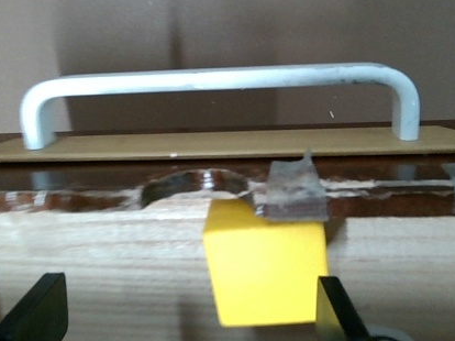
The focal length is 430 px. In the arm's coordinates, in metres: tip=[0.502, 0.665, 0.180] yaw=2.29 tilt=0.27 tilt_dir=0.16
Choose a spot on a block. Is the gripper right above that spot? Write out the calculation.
Block: at (264, 262)
Spot straight below the gripper: (205, 250)
Error right in the picture ≈ 0.026 m
Error up in the picture ≈ -0.005 m
Picture right, in the arm's axes = (cos(yaw), sin(yaw)) = (cos(2.29), sin(2.29)) = (-0.659, 0.752)
Picture up, in the arm's axes = (-sin(yaw), cos(yaw)) = (-0.752, -0.659)
Move = error right · picture right + error up · picture up = 0.026 · (-0.659, 0.752) + (-0.005) · (-0.752, -0.659) = (-0.013, 0.023) m
Target = tip + move = (0.502, 0.665) + (-0.013, 0.023) = (0.489, 0.688) m
Length of the move = √((-0.013)² + 0.023²) = 0.026 m
Lined up (within 0.02 m)? 0.026 ≥ 0.02, so no
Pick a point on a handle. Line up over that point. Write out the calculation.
Handle: at (221, 78)
Spot straight below the gripper: (205, 250)
Error right in the picture ≈ 0.007 m
Error up in the picture ≈ 0.073 m
Picture right, in the arm's axes = (cos(yaw), sin(yaw)) = (cos(2.29), sin(2.29)) = (-0.659, 0.752)
Picture up, in the arm's axes = (-sin(yaw), cos(yaw)) = (-0.752, -0.659)
Move = error right · picture right + error up · picture up = 0.007 · (-0.659, 0.752) + 0.073 · (-0.752, -0.659) = (-0.060, -0.043) m
Target = tip + move = (0.502, 0.665) + (-0.060, -0.043) = (0.442, 0.622) m
Length of the move = √((-0.060)² + (-0.043)²) = 0.074 m
Lined up before the move (within 0.02 m)? 0.074 ≥ 0.02, so no
